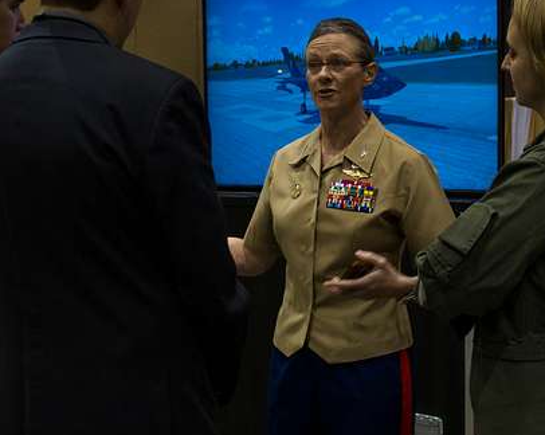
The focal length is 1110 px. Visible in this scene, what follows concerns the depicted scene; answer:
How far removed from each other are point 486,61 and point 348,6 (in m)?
1.06

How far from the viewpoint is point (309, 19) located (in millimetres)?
5411

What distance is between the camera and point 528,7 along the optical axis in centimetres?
183

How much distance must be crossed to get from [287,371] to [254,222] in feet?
1.41

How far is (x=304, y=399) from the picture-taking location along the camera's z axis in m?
2.51

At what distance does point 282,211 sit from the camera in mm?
2634

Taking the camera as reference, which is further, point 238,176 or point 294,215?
point 238,176

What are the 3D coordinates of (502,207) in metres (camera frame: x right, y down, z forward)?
(0.37, -0.02, 1.77)

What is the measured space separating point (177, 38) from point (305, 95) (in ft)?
23.7

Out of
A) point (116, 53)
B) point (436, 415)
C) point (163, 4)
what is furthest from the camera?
point (163, 4)

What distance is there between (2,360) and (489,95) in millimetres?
3147

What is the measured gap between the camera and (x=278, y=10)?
5465mm

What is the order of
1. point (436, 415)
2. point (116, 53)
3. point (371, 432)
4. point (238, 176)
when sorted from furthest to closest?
point (238, 176) > point (436, 415) > point (371, 432) > point (116, 53)

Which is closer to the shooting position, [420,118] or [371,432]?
[371,432]

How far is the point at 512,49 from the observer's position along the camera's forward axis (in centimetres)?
189

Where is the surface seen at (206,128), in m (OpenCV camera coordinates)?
(-0.08, -0.11, 1.39)

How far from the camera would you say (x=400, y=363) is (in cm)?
250

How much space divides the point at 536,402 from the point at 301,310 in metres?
0.83

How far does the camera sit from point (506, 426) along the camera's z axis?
6.00 feet

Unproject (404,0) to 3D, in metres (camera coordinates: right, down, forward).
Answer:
(0.57, -0.94, 4.83)

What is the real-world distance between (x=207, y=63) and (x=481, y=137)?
6.32ft

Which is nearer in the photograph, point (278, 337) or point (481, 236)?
point (481, 236)

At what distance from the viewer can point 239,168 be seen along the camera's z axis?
5407 mm
